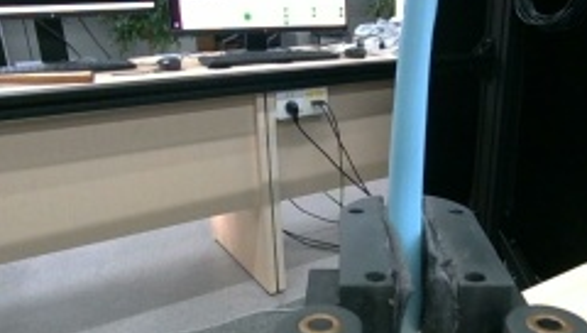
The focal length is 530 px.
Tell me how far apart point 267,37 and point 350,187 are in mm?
612

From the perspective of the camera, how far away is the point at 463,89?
135.5 centimetres

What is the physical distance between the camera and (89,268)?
2077mm

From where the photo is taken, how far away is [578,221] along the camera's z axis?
4.091ft

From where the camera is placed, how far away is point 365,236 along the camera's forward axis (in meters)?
0.092

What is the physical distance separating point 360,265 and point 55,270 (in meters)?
2.206

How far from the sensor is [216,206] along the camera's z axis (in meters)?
1.607

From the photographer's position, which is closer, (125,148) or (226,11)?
(125,148)

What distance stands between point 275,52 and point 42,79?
29.90 inches

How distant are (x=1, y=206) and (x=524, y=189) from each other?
1314 mm

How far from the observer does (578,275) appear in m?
0.550

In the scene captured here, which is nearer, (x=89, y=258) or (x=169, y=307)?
(x=169, y=307)

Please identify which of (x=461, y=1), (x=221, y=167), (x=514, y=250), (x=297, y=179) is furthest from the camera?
(x=297, y=179)

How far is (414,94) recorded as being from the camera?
9.2 centimetres

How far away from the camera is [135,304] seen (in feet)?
5.914

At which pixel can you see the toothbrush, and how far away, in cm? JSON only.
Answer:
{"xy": [409, 94], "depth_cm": 9.3}

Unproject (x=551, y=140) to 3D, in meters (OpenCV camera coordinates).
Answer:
(0.650, -0.067, 1.276)

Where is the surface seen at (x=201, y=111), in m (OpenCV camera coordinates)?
(-0.244, -0.147, 1.504)
